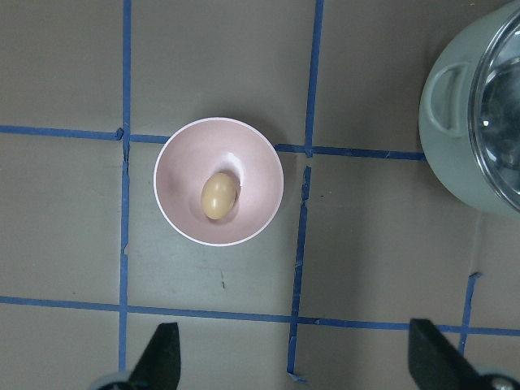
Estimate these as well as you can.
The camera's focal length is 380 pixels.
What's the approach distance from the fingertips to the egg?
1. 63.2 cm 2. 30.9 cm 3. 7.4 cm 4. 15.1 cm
2
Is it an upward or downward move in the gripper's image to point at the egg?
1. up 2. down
1
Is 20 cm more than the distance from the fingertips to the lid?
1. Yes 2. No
2
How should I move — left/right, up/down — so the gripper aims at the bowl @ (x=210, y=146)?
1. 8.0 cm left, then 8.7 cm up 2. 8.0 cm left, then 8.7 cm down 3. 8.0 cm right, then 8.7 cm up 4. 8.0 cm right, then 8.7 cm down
1
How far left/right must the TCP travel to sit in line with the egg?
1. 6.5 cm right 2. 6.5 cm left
2
